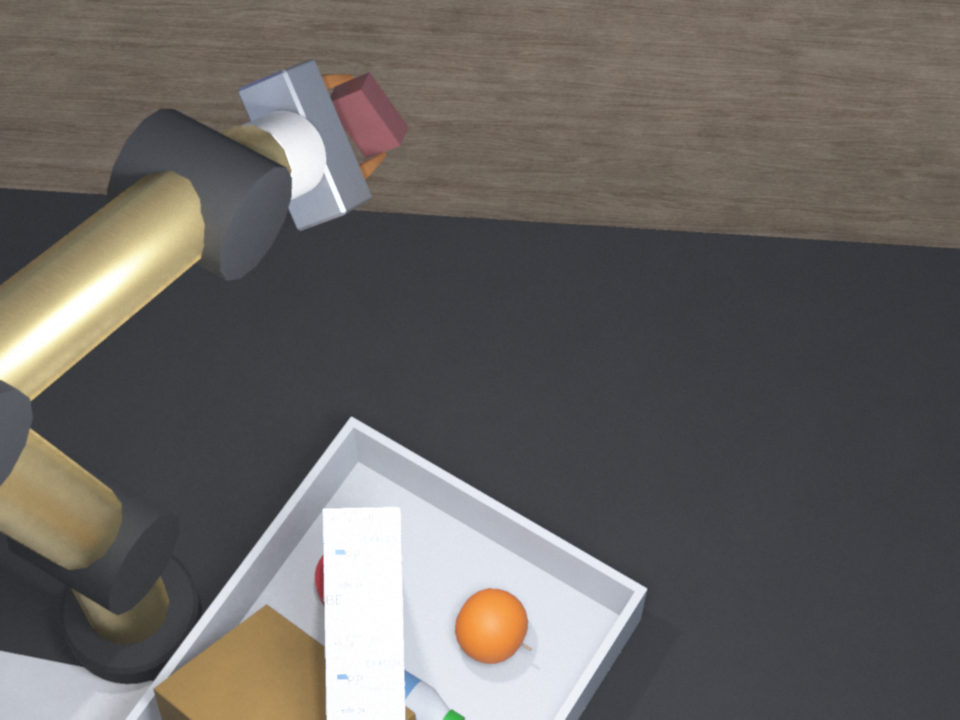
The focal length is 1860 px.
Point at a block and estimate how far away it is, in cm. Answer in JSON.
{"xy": [368, 115], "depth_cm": 153.2}
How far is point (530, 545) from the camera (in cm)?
161.5
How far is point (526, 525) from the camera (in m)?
1.588
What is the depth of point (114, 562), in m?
1.402
